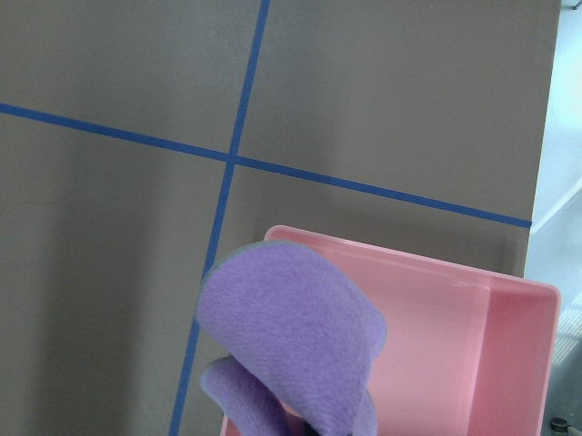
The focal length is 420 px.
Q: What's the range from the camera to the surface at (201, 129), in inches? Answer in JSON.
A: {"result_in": 19.3}
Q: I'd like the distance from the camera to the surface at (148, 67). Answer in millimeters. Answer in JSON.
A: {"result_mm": 482}
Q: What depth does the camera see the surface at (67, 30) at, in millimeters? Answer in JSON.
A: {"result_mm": 468}
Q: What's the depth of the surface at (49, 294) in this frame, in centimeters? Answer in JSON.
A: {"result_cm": 45.1}
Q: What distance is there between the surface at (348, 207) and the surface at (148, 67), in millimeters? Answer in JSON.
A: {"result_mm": 286}
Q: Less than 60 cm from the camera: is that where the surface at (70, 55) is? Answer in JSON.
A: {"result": true}
